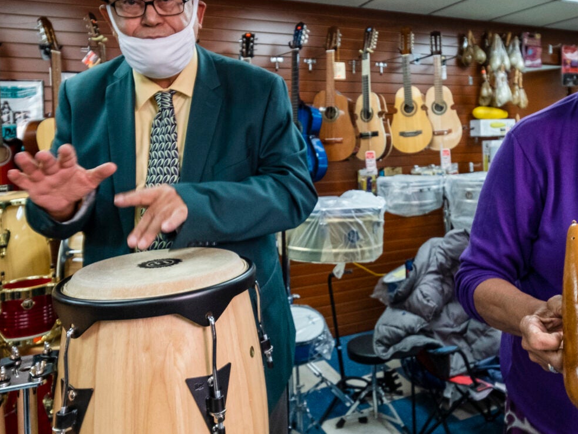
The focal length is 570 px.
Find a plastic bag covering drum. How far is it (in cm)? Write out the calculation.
Location: (340, 229)
Edge pixels: (289, 250), (383, 211)
Span in pixels = sqrt((383 - 289)^2 + (250 - 211)^2) = 102 px
Real span: about 35.2 cm
Depth = focal length * real span / span in pixels = 570 * 35.2 / 102 = 196.7 cm
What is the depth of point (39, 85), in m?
2.50
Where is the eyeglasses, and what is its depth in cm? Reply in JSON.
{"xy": [141, 6], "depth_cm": 108.6}
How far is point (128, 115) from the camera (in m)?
1.05
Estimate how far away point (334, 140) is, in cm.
288.6
